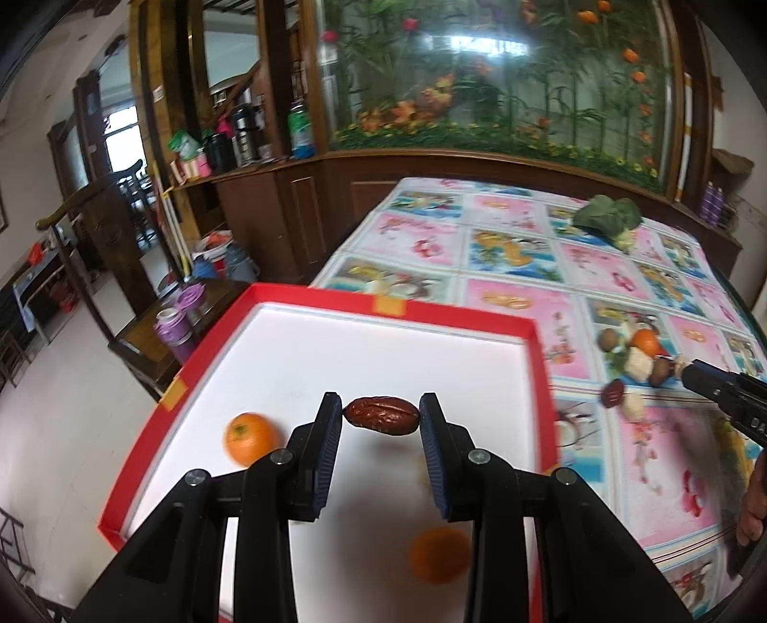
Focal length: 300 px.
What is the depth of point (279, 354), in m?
0.237
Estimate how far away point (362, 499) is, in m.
0.149
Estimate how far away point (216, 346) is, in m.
0.225
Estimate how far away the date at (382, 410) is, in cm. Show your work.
True size ~ 1.5 cm
Edges: (378, 432), (385, 396)
Size in pixels = sqrt((385 - 378)**2 + (432 - 396)**2) = 37 px
Depth = focal length * true size / size in pixels = 300 * 1.5 / 37 = 12.2 cm
